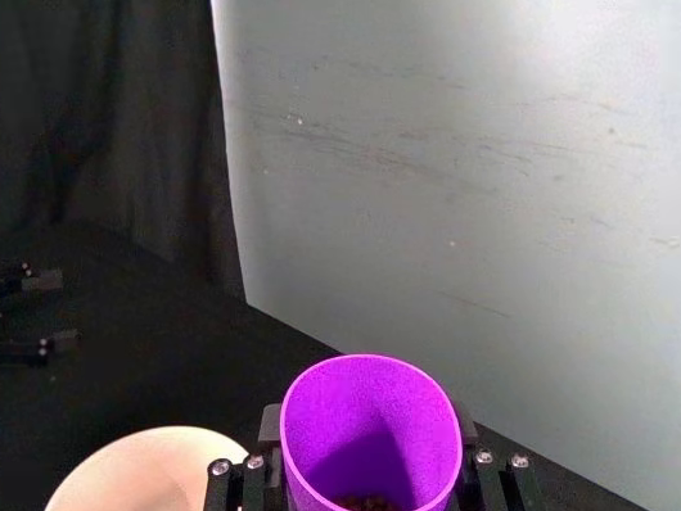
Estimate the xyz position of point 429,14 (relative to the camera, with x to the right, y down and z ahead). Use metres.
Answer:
(0.124, -0.335, 0.692)

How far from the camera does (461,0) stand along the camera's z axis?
2.165ft

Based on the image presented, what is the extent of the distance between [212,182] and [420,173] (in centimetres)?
39.0

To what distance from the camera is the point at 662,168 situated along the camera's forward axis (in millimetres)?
588

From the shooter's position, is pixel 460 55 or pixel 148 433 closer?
pixel 148 433

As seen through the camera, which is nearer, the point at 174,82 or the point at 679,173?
the point at 679,173

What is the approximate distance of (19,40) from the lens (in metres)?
0.75

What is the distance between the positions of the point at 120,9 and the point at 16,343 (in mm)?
649

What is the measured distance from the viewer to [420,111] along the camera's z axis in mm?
747

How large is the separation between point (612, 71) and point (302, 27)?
480mm

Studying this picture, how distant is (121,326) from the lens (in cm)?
61.3

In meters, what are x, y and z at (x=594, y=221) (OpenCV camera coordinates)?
(0.326, -0.044, 0.653)

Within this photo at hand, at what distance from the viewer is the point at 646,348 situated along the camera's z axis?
66.6cm

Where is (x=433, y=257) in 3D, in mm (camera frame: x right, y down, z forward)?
(149, 3, 818)

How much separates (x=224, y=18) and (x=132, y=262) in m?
0.49

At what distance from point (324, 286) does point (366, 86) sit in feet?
1.29

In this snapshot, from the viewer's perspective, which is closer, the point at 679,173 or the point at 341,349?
the point at 679,173

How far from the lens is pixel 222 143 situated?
0.91 meters

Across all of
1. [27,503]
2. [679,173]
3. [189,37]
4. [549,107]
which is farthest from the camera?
[189,37]

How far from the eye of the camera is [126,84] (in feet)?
2.86

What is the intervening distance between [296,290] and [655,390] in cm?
64.0

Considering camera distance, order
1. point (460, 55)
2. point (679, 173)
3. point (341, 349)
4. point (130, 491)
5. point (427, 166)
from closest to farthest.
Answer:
point (130, 491)
point (679, 173)
point (460, 55)
point (427, 166)
point (341, 349)

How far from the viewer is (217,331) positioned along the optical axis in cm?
61.3
